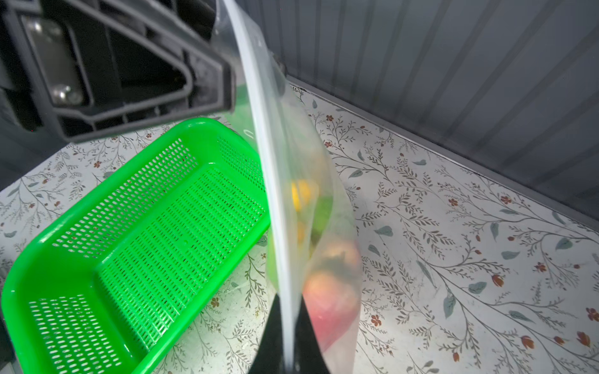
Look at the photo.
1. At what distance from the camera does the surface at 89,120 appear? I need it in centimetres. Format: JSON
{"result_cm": 8.4}
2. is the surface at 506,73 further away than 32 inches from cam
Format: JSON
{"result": false}
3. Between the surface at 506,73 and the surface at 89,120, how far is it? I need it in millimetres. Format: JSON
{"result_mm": 501}
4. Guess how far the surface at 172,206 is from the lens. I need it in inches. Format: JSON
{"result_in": 16.6}
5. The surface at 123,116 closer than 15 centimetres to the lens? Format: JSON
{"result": true}
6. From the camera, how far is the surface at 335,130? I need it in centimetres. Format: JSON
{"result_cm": 50.1}
